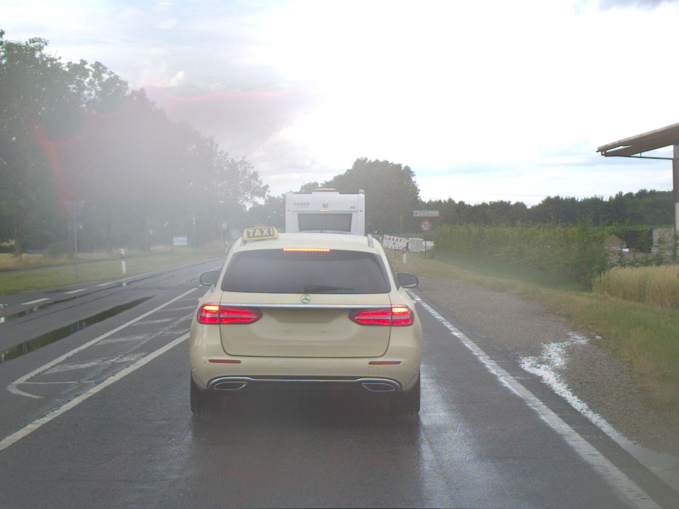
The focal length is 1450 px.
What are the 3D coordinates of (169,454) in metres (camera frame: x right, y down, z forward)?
(-1.20, 1.40, 10.28)

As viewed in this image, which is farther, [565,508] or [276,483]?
[276,483]

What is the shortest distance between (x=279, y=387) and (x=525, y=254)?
51.2 m

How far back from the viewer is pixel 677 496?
8303 millimetres

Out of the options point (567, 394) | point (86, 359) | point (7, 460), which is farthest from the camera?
point (86, 359)

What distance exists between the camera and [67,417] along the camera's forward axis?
11675 mm

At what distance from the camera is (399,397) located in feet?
34.8

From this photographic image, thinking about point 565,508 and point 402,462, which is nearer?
point 565,508

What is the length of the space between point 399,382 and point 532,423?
1267 mm

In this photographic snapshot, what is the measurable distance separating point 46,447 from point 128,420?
1.48 metres

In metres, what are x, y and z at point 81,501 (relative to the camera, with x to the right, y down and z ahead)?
(-1.45, 1.37, 8.15)

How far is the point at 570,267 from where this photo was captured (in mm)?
48049

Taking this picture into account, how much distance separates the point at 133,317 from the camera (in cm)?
2530

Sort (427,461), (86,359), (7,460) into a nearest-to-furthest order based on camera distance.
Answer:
(7,460) → (427,461) → (86,359)

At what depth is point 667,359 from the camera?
616 inches

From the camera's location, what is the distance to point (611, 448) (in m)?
10.1

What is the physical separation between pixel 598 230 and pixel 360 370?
112ft

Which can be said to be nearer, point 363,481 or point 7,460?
point 363,481

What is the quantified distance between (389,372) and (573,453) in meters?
1.54

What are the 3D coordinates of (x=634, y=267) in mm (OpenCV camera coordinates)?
(7638, 335, 37611)

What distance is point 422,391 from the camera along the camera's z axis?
10918 mm

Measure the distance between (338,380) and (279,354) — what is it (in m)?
0.48

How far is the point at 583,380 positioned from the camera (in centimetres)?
1479
